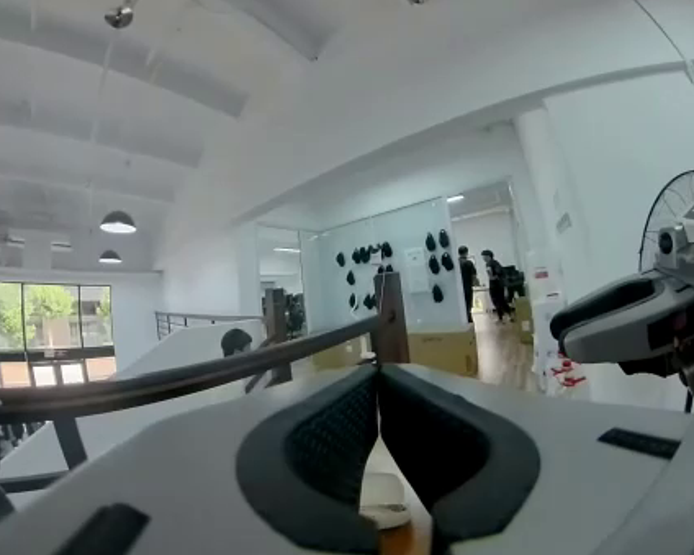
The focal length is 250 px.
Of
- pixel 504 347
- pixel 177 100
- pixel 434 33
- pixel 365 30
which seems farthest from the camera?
pixel 504 347

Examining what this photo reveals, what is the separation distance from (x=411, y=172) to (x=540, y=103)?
248.5 centimetres

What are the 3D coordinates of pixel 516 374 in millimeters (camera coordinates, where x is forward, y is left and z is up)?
(2301, -1816, -1118)

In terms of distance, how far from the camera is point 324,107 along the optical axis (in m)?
1.869

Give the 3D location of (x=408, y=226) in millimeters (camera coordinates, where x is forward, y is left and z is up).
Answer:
(3503, -902, 744)

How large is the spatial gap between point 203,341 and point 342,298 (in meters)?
2.544

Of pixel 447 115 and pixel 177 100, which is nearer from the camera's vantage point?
pixel 447 115

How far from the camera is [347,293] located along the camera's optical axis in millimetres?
4222

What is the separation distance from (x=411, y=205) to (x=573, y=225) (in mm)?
2468

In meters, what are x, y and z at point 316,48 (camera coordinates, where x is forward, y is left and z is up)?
(1.894, 0.373, 2.301)

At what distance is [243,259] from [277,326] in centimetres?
138.1

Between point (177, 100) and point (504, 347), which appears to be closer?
point (177, 100)

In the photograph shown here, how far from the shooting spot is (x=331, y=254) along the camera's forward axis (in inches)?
173.89

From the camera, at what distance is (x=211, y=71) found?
2.134 m

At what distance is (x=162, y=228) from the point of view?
15.603 ft

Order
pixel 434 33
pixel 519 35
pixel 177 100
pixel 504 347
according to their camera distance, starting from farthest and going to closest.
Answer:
1. pixel 504 347
2. pixel 177 100
3. pixel 434 33
4. pixel 519 35

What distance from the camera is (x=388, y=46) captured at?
1444 millimetres

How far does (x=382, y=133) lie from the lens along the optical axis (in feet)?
5.044

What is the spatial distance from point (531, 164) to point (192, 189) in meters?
5.060

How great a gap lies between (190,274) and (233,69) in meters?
3.483

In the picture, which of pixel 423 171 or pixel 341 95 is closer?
pixel 341 95

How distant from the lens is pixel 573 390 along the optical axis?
1021 millimetres

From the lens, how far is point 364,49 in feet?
5.209
